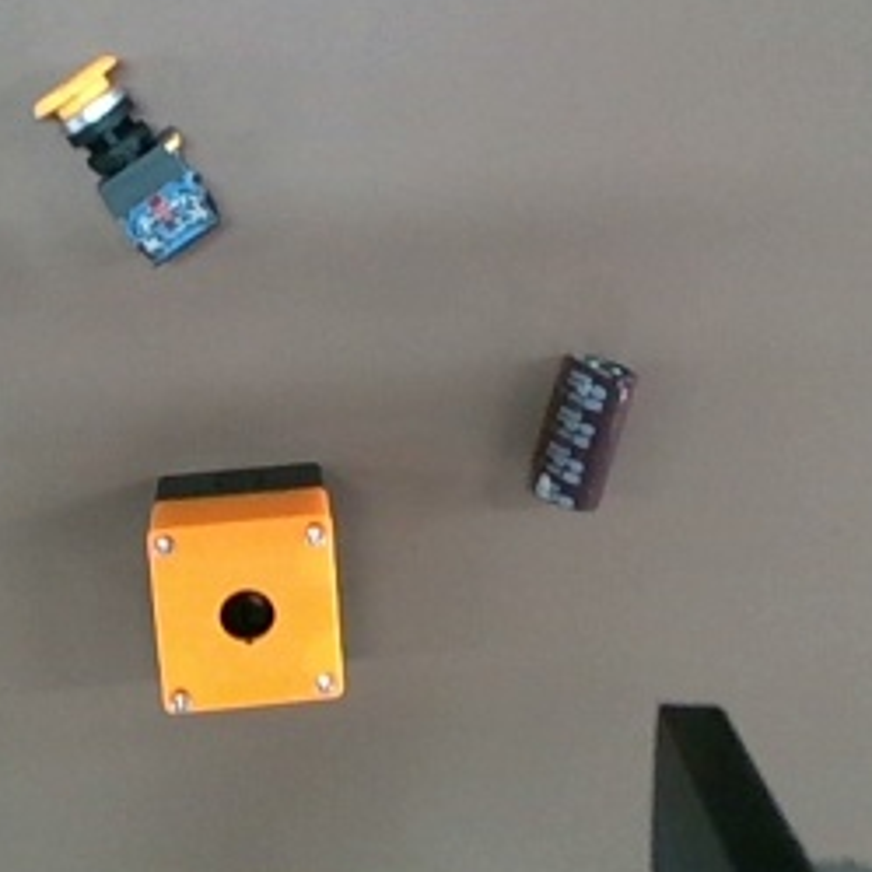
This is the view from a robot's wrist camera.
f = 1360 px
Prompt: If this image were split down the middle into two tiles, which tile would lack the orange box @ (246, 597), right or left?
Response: right

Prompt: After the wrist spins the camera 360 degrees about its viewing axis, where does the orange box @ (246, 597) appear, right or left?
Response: left

